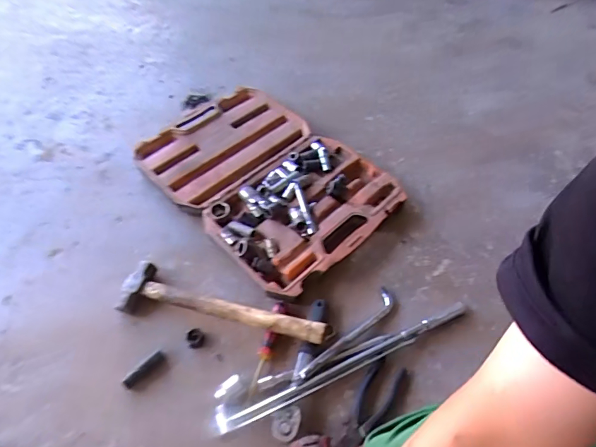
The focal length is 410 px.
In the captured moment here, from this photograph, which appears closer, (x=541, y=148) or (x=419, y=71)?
(x=541, y=148)

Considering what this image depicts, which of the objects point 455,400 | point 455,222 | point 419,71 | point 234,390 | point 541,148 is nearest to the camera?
point 455,400

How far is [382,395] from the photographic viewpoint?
27.17 inches

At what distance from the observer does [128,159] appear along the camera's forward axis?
3.205ft

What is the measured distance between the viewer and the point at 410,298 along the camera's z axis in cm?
79.5

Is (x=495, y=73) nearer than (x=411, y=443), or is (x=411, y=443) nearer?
(x=411, y=443)

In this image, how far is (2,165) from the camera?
1002mm

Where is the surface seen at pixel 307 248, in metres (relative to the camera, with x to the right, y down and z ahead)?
(0.019, 0.049, 0.806)

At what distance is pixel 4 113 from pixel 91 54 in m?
0.306

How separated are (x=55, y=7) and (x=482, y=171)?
1.512m

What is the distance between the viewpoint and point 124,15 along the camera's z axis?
54.65 inches

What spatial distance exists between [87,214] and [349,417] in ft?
2.295

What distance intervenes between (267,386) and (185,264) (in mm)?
305

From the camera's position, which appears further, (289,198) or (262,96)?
(262,96)

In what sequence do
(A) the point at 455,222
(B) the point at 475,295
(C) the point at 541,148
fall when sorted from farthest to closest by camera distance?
(C) the point at 541,148, (A) the point at 455,222, (B) the point at 475,295

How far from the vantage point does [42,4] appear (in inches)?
56.20

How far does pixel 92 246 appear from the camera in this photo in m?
0.878

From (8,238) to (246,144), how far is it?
55.9 cm

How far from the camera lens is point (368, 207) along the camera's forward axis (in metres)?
0.868

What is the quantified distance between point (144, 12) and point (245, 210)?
3.344ft

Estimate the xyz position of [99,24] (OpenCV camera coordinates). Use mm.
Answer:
(-660, -662, 1330)

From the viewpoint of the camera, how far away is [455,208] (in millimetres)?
940

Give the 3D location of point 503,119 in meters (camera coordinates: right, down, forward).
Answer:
(0.575, -0.291, 1.125)
